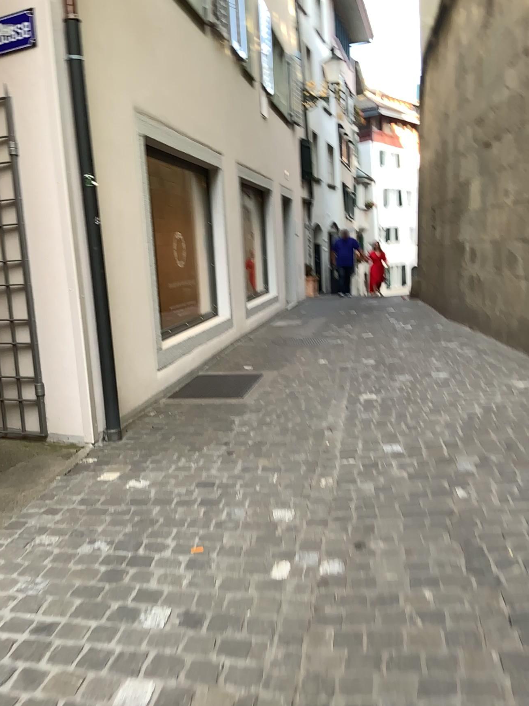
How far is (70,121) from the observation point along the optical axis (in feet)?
12.5

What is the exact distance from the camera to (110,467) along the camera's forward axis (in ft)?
12.1

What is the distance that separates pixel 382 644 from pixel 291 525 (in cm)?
89

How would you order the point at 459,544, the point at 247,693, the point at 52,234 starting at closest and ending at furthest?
1. the point at 247,693
2. the point at 459,544
3. the point at 52,234

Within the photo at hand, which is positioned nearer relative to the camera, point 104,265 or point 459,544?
point 459,544

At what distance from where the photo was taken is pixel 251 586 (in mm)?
2366

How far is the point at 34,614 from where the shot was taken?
2.21m

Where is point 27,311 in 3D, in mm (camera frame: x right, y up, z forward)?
(-1495, 263, 4106)

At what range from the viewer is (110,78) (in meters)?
4.48

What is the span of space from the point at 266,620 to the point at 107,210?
120 inches

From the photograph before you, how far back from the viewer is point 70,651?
202 cm

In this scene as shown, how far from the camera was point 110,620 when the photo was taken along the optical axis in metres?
2.17

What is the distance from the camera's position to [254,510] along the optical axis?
3011 mm

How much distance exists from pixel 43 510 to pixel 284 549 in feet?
3.98

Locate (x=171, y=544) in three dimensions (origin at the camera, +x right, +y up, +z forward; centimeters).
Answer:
(-38, -78, 269)

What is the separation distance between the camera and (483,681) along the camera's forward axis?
179 cm

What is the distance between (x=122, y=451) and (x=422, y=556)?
6.82ft

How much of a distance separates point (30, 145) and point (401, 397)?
2.99 m

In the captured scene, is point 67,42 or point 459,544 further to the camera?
point 67,42

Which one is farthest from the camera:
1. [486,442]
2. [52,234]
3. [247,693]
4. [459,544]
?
[52,234]

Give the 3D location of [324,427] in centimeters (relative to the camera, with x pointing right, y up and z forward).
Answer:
(39, -48, 423)

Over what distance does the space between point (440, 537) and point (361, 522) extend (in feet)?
1.15
